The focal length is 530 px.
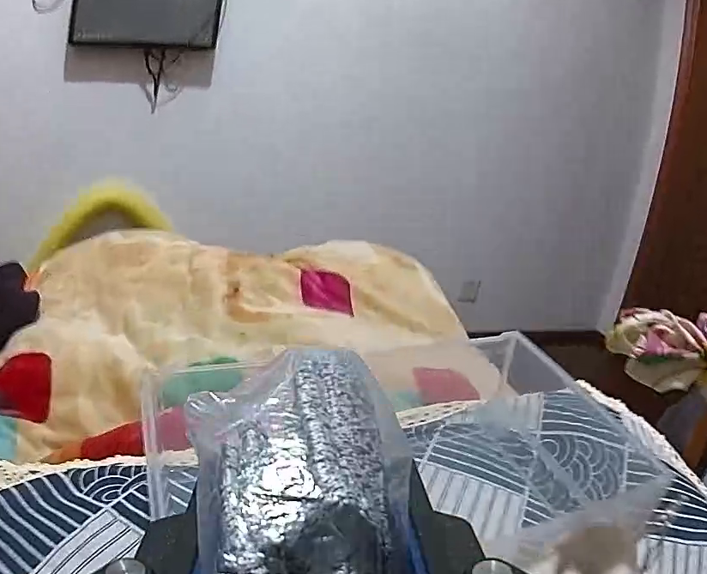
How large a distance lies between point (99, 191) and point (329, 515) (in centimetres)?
149.0

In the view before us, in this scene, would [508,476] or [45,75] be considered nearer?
[508,476]

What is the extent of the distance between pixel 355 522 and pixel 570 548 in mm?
170

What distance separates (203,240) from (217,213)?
0.308ft

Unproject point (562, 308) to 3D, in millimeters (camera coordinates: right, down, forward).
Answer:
(953, 81, 2274)

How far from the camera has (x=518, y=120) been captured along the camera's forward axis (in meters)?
1.806

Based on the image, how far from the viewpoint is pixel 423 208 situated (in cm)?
180.1

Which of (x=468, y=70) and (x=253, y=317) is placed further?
(x=468, y=70)

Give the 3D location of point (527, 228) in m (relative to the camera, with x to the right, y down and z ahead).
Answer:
(0.689, -0.240, 2.012)

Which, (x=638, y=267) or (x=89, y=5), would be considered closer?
(x=89, y=5)

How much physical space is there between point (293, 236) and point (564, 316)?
135.4 cm

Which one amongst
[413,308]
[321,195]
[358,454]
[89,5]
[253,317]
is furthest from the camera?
[321,195]

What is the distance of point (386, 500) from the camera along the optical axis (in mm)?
100

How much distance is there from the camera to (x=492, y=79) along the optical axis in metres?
1.701

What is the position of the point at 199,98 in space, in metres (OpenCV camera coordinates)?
(-0.423, -0.542, 1.382)

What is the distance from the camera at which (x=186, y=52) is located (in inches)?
51.80

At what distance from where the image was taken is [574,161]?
6.481ft

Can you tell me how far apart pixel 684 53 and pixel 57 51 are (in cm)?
240.4

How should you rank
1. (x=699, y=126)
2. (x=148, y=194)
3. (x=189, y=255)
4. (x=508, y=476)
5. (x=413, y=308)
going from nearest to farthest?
(x=508, y=476), (x=189, y=255), (x=413, y=308), (x=148, y=194), (x=699, y=126)

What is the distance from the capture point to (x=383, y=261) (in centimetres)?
93.4

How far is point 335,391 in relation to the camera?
121 mm

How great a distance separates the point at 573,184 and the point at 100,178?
174.9 cm

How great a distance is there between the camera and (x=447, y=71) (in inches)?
64.30
